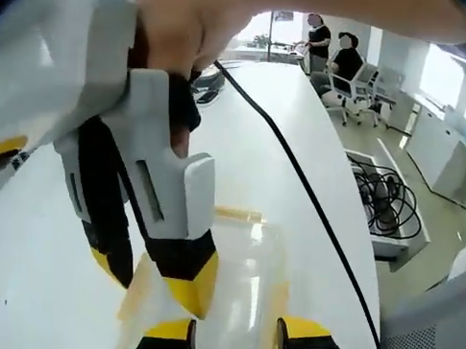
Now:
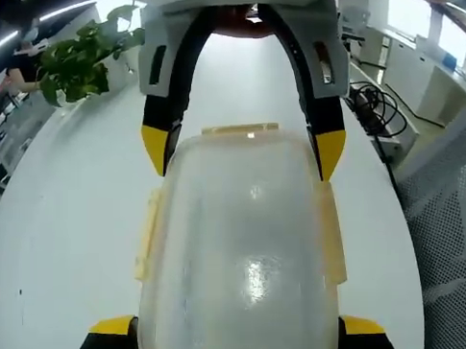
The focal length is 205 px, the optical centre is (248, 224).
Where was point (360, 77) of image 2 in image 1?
[386, 159]
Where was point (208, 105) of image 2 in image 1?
[220, 184]
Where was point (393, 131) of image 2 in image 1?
[405, 234]
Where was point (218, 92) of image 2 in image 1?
[235, 167]
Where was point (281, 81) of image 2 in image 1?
[303, 166]
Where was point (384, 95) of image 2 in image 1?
[406, 190]
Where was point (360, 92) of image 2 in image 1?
[383, 180]
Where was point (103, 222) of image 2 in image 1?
[94, 284]
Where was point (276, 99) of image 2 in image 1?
[292, 194]
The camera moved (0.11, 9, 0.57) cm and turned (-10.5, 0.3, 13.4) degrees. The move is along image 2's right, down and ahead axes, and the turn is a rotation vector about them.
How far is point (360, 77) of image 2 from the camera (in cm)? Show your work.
Same point in image 1: (386, 159)
Lens distortion: too large to triangulate
Depth by eye ≈ 41.9 cm
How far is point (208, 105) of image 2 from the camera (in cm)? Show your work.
Same point in image 1: (220, 184)
Lens distortion: too large to triangulate
Depth by eye ≈ 29.3 cm
